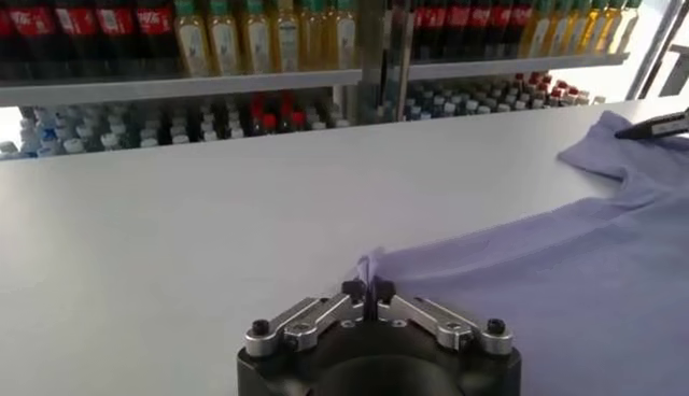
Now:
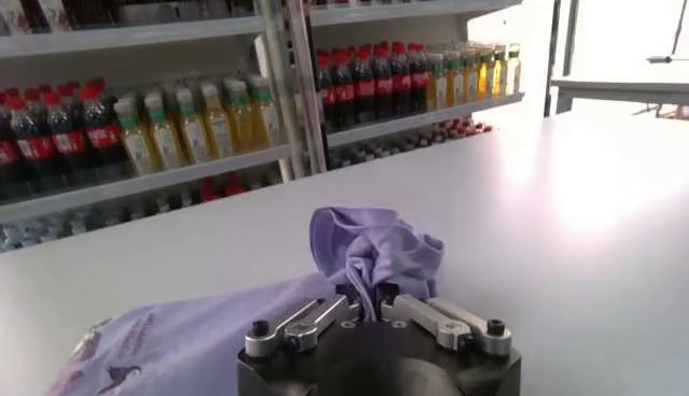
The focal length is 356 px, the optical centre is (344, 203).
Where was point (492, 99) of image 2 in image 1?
[591, 56]
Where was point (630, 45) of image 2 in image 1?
out of view
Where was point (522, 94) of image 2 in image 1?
[626, 55]
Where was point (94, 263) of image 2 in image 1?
[184, 195]
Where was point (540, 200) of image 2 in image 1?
out of view
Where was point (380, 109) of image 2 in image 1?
[467, 45]
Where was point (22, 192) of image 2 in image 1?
[59, 73]
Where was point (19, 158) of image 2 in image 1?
[57, 31]
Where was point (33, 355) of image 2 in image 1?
[141, 332]
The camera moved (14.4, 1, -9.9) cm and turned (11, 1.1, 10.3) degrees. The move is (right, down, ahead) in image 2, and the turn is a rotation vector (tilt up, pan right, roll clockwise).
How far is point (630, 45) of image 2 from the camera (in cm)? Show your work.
Match in image 1: out of view, so can't triangulate
Estimated depth ~ 250.7 cm
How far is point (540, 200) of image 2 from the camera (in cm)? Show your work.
Match in image 1: out of view, so can't triangulate
Estimated depth ~ 42.5 cm
